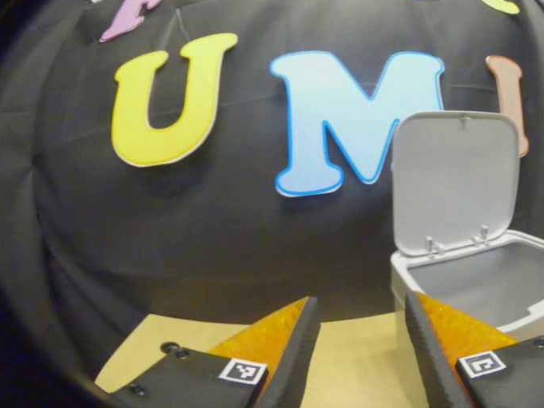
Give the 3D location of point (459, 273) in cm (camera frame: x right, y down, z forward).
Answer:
(23.5, 11.3, 25.7)

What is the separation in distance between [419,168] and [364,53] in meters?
0.371

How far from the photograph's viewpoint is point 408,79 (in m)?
0.423

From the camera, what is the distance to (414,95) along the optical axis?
423 millimetres

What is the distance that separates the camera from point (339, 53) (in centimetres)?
45.0

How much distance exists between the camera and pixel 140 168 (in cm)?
53.3

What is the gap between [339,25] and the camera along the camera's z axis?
17.52 inches

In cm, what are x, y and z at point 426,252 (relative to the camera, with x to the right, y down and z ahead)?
(19.6, 7.8, 28.4)

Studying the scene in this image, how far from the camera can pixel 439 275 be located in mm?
263

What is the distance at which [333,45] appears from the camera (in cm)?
45.1

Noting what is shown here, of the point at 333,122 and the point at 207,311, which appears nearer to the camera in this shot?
the point at 333,122

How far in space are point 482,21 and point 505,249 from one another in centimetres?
75.2

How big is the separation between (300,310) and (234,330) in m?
0.533

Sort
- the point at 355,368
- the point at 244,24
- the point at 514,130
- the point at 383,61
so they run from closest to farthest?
the point at 514,130 → the point at 355,368 → the point at 383,61 → the point at 244,24

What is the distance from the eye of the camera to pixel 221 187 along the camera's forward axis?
51.1cm

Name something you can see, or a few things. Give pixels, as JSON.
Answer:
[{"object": "bin", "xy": [498, 288]}]

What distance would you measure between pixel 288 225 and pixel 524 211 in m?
0.597

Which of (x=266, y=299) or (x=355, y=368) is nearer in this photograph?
(x=355, y=368)
